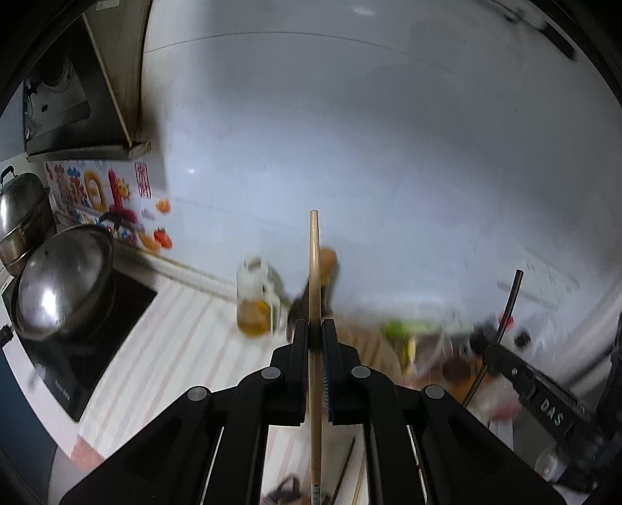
1. Is the oil jar at <255, 303> less than 0.22 metres out from the lens? Return a boolean.
False
2. What depth would a depth sensor at the camera report for the point at <334, 212>?
Looks like 0.346 metres.
3. Can you see whether the point at <182, 232> or the point at <479, 146> is farther from the camera?
The point at <182, 232> lies farther out.
4. For my depth test, please say which of the point at <341, 267> and the point at <495, 145> is the farther object.
I'd go with the point at <341, 267>.
5. Please give distance of the oil jar at <255, 303> from the point at <334, 212>.
Approximately 0.206 metres.
